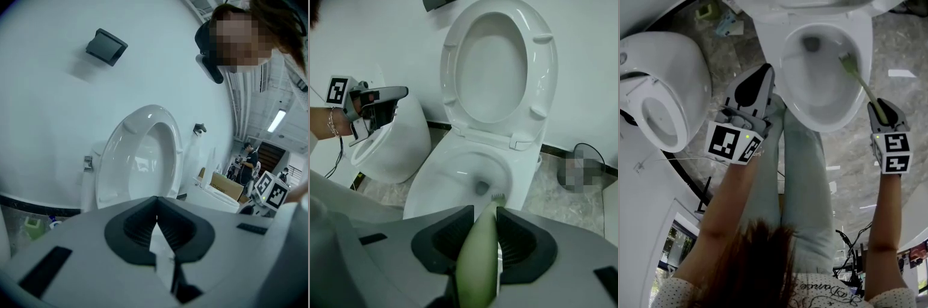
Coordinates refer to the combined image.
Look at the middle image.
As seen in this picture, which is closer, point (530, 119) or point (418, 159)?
point (530, 119)

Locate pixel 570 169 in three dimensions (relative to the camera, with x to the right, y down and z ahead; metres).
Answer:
(0.642, 0.097, 0.414)

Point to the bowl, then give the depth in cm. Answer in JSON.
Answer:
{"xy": [436, 180], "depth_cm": 38.1}

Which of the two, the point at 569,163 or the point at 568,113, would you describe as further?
the point at 569,163

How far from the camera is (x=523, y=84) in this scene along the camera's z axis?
0.213 m

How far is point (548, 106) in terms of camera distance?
0.185 metres

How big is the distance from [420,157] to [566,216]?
115.5 cm

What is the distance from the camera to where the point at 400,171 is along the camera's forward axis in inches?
28.90

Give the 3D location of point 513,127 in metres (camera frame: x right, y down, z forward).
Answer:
(0.148, -0.083, 0.280)

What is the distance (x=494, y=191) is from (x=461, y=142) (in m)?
0.265

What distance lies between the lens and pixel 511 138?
0.306m

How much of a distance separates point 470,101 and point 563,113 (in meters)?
0.550

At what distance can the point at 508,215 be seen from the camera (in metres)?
0.077

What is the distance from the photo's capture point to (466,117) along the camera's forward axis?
14.14 inches

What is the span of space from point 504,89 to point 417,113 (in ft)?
2.091

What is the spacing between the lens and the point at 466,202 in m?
0.490

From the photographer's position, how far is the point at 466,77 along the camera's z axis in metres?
0.288

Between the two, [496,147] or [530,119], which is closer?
[530,119]

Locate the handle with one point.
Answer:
(478, 268)
